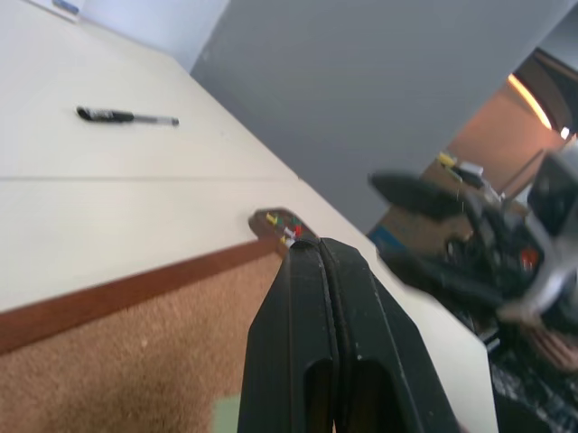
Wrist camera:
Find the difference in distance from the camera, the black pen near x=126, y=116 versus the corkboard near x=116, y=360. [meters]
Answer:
Close to 0.211 m.
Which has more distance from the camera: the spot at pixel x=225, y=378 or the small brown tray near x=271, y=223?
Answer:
I'd go with the small brown tray near x=271, y=223.
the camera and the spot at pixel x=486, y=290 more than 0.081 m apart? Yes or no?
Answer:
yes
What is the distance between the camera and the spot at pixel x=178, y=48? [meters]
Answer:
Approximately 0.756 m.
